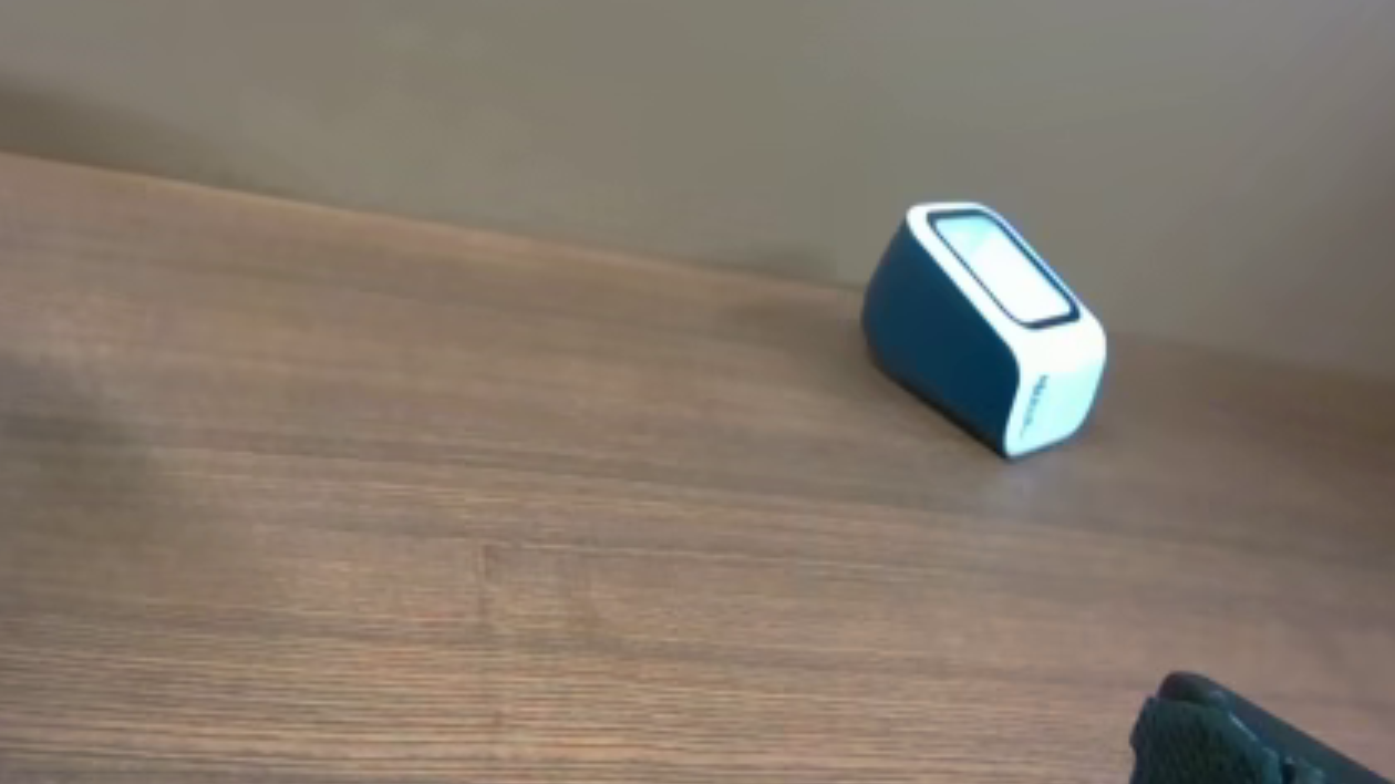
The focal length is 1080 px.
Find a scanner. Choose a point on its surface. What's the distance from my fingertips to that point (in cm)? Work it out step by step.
Where the fingertips would meet: at (564, 744), depth ≈ 9.5 cm
Scanner: at (991, 330), depth ≈ 52.7 cm
Ahead = object depth - fingertip depth = 52.7 - 9.5 = 43.2 cm
Right of the fingertips ≈ 20.5 cm
Down from the fingertips ≈ -4.9 cm
Distance = √(ahead² + right² + down²) = √(43.2² + 20.5² + (-4.9)²) = 48.1 cm
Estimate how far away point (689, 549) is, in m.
0.417
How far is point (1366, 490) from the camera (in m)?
0.626
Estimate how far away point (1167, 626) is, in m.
0.451
